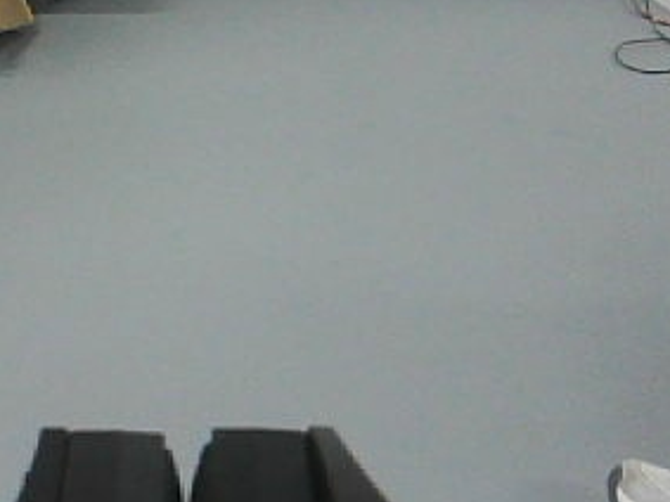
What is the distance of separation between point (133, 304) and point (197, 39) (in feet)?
3.067

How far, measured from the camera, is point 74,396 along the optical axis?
1484 millimetres

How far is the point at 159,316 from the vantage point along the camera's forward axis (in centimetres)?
163.5

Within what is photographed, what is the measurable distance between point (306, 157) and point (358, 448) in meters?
0.759

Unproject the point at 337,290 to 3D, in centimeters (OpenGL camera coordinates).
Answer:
(0.3, -5.6, -171.3)

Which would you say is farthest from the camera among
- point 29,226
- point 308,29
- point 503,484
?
point 308,29

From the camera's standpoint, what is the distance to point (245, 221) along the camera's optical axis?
1.850 metres

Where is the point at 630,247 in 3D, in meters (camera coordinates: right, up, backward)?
(0.441, 0.007, -1.850)

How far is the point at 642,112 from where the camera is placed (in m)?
2.229

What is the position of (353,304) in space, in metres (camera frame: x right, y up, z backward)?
(0.026, -0.075, -1.688)

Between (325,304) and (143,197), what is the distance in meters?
0.401

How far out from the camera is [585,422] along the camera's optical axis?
151.1 cm

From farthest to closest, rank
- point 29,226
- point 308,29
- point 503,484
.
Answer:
point 308,29 → point 29,226 → point 503,484

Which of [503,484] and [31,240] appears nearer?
[503,484]

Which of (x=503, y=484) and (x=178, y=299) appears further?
(x=178, y=299)

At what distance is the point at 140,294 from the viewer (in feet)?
5.495

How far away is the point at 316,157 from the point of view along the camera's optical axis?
2033 millimetres

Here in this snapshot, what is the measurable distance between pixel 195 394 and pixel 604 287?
630 mm

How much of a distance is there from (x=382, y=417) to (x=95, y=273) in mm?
498

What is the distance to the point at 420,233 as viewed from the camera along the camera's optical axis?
1850 mm

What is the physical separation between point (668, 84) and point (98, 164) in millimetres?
1101

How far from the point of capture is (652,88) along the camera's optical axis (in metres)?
2.315

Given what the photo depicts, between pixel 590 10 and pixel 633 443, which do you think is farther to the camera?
pixel 590 10
